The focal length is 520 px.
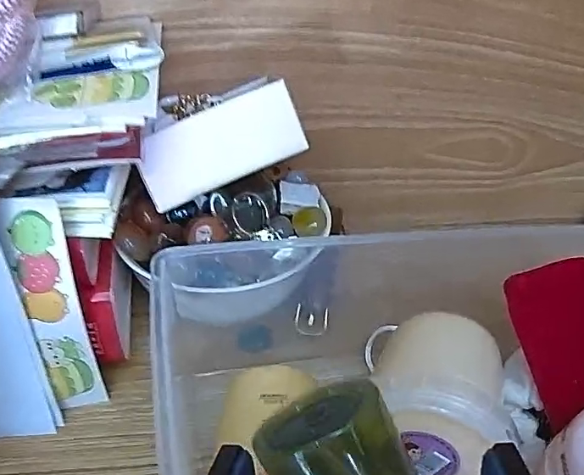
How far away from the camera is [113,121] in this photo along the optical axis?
0.166 meters

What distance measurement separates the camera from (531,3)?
273mm

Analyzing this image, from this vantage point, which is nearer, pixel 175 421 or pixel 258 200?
pixel 175 421

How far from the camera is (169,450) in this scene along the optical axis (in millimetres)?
135

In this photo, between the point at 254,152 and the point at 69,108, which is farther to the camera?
the point at 254,152

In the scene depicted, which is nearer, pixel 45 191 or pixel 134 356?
pixel 45 191

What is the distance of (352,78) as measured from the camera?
0.949 feet

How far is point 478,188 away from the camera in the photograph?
0.351 meters

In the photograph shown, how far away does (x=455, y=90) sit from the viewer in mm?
304

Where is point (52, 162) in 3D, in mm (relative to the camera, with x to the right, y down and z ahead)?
(-84, -29, 168)

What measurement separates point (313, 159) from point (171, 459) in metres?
0.216

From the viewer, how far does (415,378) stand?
0.168 metres

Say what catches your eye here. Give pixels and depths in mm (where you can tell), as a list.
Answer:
- clear box (184, 388)
- wooden desk (455, 57): 290 mm

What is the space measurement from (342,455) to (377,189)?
0.764ft

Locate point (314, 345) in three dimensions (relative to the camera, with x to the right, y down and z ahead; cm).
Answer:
(1.1, 5.4, 25.6)

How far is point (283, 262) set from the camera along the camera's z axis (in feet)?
0.713

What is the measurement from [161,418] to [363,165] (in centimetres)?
22.1

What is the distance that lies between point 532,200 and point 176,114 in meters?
0.273
